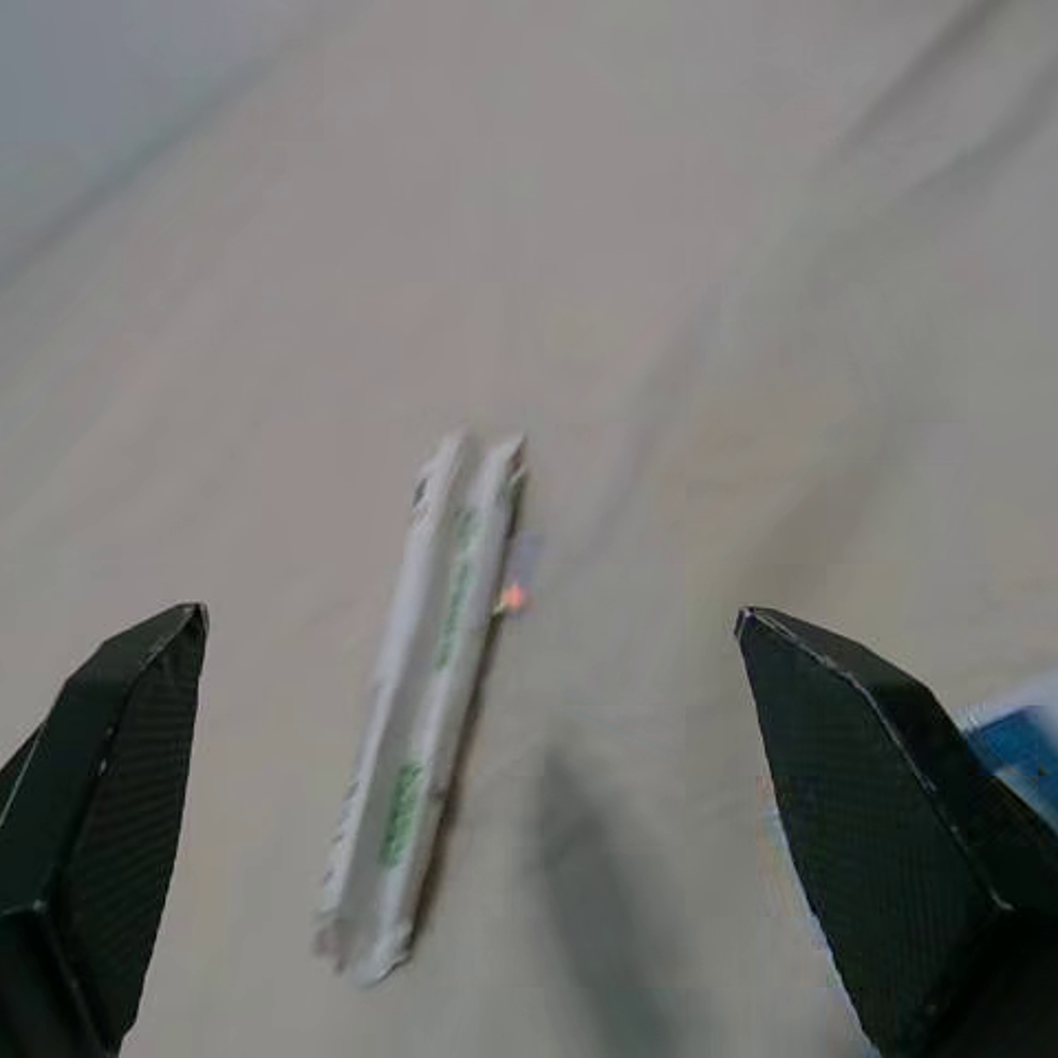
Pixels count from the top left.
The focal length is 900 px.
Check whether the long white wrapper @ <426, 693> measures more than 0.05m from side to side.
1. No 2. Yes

1. No

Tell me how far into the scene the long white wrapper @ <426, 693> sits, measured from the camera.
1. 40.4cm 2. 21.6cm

2. 21.6cm

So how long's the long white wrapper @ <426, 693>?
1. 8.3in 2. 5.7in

2. 5.7in

